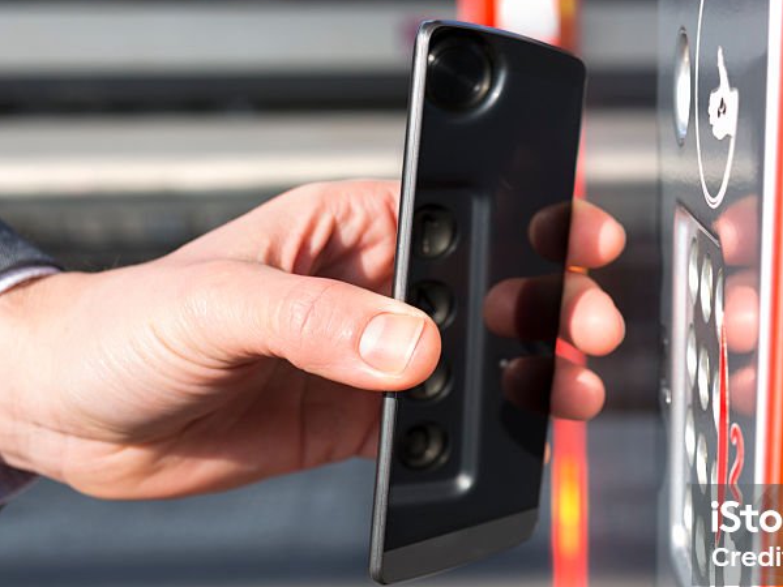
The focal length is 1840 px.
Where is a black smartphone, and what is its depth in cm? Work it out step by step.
Position in the image: (479, 294)
Edge pixels: (450, 566), (506, 34)
Size in pixels = √((506 − 450)² + (566 − 34)²) = 535 px
True size ≈ 13.4 cm
Depth = focal length × true size ÷ size in pixels = 1840 × 13.4 ÷ 535 = 46.1 cm
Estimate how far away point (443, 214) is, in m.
0.448
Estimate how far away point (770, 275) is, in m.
0.346
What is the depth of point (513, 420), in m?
0.483
